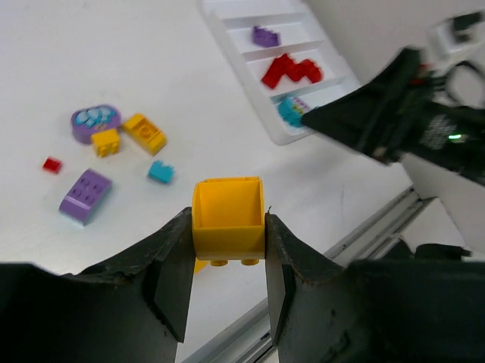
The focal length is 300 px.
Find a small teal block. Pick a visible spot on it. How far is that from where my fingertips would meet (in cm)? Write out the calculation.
Where the fingertips would meet: pixel (230, 217), depth ~ 14.9 cm
Small teal block: pixel (161, 172), depth ~ 41.1 cm
Forward = object depth - fingertip depth = 41.1 - 14.9 = 26.2 cm
Right of the fingertips ~ -10.7 cm
Down from the fingertips ~ -3.4 cm
Total distance = sqrt(forward**2 + right**2 + down**2) = sqrt(26.2**2 + (-10.7)**2 + (-3.4)**2) = 28.5 cm
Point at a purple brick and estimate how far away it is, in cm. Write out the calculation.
Position in the image: (79, 203)
Opposite edges: (71, 217), (99, 174)
Size in the image = sqrt((99 - 71)**2 + (217 - 174)**2) = 51 px
Physical size ~ 6.0 cm
Distance = focal length * physical size / size in the image = 300 * 6.0 / 51 = 35.3 cm
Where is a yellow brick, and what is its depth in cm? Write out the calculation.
Position in the image: (148, 136)
Opposite edges: (130, 118), (161, 147)
Size in the image = sqrt((161 - 130)**2 + (147 - 118)**2) = 42 px
Physical size ~ 5.9 cm
Distance = focal length * physical size / size in the image = 300 * 5.9 / 42 = 42.1 cm
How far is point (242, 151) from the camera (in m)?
0.519
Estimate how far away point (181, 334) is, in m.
0.056
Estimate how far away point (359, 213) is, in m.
0.593
